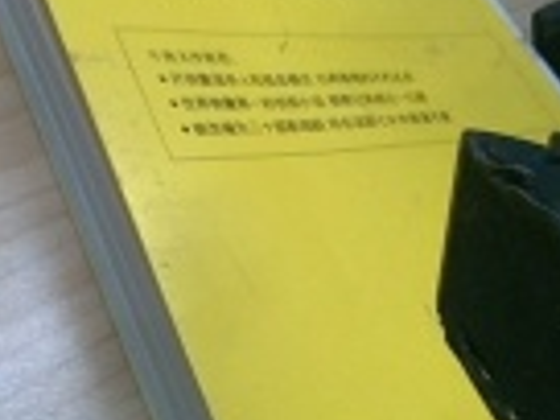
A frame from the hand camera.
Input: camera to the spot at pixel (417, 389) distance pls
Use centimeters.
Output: 16.3
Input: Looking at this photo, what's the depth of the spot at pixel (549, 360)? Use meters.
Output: 0.090
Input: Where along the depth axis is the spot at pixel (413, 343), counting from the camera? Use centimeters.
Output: 16.9
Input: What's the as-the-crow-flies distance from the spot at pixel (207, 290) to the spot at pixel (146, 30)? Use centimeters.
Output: 6.0
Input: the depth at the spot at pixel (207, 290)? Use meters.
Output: 0.152
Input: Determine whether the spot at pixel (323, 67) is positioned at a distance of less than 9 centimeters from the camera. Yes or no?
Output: no
